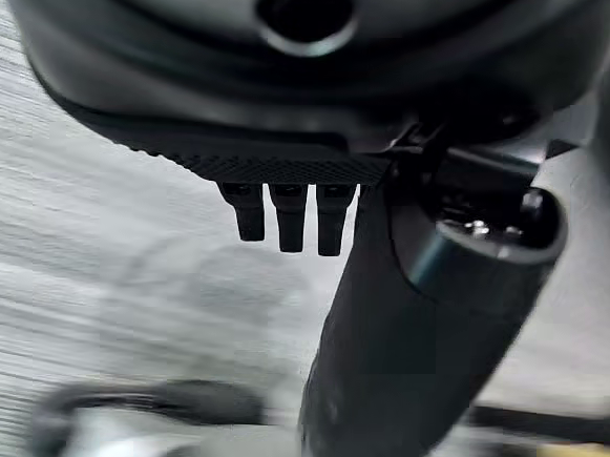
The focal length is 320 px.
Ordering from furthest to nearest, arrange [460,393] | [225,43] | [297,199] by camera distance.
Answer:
[297,199] → [460,393] → [225,43]

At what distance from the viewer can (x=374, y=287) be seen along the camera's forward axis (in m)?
0.07

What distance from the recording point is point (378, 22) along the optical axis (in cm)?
4.2

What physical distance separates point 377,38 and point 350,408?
0.08 metres

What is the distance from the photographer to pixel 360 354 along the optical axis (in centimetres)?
7.3

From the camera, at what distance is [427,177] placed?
5.9 centimetres

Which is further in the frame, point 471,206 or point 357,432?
point 357,432

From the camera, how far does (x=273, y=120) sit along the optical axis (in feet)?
0.18

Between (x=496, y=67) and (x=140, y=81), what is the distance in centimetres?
5.2

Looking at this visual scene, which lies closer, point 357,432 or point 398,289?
point 398,289

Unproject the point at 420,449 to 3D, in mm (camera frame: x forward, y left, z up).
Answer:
(78, -29, -55)

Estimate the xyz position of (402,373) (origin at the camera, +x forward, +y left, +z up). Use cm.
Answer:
(6.8, -2.1, -3.2)

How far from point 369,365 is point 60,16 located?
0.08m

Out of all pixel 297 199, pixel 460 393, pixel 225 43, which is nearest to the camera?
pixel 225 43

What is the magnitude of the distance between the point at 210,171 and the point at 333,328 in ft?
0.17

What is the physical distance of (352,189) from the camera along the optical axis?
12.0 cm

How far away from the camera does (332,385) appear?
8.4 centimetres

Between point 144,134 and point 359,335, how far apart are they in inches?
2.38

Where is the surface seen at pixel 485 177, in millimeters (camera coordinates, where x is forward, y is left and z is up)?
(55, -32, 9)

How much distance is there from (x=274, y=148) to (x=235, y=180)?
2.9cm

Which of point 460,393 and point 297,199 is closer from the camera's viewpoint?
point 460,393

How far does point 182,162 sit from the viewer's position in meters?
0.07

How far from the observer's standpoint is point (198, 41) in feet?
0.15
